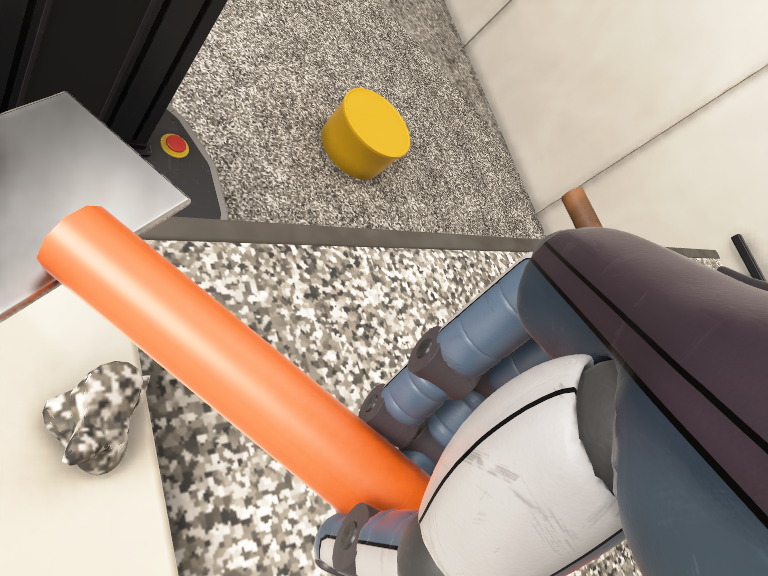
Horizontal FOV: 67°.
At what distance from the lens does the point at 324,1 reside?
1922 millimetres

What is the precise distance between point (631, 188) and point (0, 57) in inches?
70.22

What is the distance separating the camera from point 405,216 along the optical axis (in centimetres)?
169.7

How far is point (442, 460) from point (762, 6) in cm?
206.0

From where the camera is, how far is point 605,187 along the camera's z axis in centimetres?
200.3

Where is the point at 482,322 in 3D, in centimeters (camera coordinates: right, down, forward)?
(2.1, 0.7, 12.6)

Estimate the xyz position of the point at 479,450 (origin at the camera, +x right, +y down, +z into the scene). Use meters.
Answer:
(0.013, 0.022, 0.081)

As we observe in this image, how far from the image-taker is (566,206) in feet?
1.817

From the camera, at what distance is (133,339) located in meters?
0.135

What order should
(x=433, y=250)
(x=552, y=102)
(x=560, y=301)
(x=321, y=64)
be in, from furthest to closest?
(x=552, y=102)
(x=321, y=64)
(x=433, y=250)
(x=560, y=301)

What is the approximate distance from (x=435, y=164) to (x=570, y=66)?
65.5 centimetres

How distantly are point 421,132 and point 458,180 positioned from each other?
202mm

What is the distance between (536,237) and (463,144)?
428mm

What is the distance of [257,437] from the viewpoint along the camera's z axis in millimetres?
133

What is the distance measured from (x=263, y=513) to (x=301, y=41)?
1.728 m

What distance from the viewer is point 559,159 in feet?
6.987

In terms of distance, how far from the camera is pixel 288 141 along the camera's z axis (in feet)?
5.003

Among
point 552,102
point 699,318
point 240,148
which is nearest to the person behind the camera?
point 699,318

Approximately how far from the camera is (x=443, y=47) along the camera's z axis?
232.0cm

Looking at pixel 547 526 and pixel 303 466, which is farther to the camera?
pixel 303 466

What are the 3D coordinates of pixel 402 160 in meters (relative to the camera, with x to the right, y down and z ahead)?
(0.057, -0.395, 1.809)

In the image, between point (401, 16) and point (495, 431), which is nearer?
point (495, 431)

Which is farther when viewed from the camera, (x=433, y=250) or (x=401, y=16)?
(x=401, y=16)
